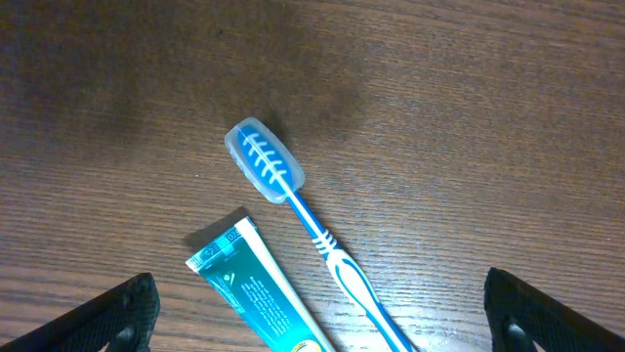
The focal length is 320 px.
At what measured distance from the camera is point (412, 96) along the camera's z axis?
0.498 ft

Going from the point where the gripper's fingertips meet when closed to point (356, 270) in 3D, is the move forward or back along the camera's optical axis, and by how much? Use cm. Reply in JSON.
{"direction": "forward", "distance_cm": 5.3}

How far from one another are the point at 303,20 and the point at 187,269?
129 mm

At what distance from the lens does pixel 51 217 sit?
14.3 centimetres

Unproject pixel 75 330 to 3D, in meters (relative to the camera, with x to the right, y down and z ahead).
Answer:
(-0.046, 0.031, 0.062)

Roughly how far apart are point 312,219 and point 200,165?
5.7 centimetres

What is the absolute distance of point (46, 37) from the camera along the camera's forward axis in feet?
0.438

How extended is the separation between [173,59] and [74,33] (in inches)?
1.64

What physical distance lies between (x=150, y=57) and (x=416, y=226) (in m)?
0.148

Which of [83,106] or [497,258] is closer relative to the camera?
[83,106]

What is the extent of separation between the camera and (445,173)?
0.520 ft

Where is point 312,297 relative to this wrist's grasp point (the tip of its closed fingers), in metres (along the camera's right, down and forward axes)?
(0.002, 0.027, 0.066)

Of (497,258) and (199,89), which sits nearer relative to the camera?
(199,89)

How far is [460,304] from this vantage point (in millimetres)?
169

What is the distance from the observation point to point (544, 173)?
0.164m

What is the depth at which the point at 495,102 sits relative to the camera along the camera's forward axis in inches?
6.15

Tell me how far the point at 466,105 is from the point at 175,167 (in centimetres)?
14.3

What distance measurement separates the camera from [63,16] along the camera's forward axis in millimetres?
133

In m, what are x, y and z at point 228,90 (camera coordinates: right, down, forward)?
(-0.037, -0.038, 0.143)

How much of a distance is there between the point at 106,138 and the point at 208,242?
6.6 cm

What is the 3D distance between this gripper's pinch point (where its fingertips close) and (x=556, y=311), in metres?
0.060

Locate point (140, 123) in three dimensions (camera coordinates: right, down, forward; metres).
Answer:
(-0.076, -0.023, 0.142)

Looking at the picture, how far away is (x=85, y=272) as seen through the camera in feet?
0.486

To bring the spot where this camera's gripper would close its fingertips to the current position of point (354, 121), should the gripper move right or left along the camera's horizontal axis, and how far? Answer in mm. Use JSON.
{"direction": "right", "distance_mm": 21}
